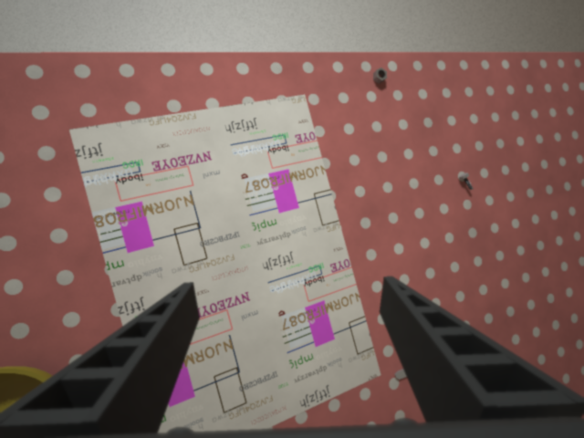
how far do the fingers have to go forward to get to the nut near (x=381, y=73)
24.2 centimeters.
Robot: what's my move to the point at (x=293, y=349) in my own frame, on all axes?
Right by 0.5 centimeters, down by 14.2 centimeters, forward by 10.7 centimeters.
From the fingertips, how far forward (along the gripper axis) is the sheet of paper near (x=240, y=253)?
13.5 centimeters.
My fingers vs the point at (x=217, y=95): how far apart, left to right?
Left by 6.4 centimeters.
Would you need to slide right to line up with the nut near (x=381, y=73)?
Yes.
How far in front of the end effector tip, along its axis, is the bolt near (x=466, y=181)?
21.2 centimeters.
